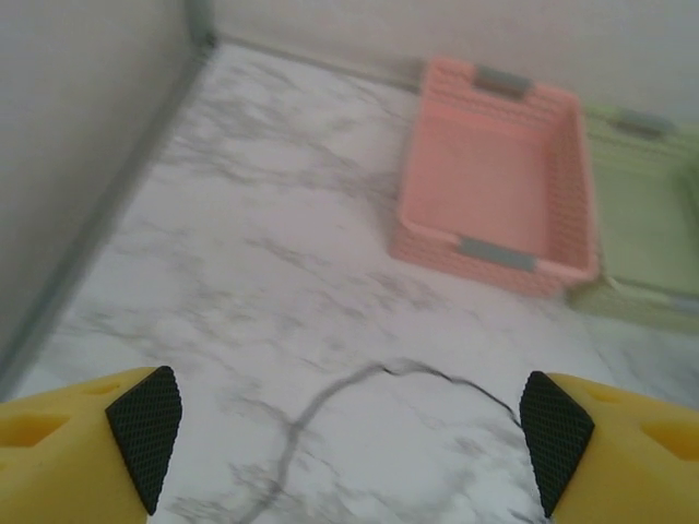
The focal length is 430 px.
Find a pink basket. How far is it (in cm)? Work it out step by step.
Pixel: (496, 210)
Opposite edges: (408, 159), (592, 198)
Size in pixels = √((592 − 408)² + (198 − 159)²) = 188 px
Real size ≈ 22.6 cm
Depth = focal length × real size / size in pixels = 430 × 22.6 / 188 = 51.7 cm
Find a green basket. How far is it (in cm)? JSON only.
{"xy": [644, 155], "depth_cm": 61.3}
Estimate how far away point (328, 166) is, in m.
0.55
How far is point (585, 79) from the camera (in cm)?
61.0
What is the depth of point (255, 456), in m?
0.37
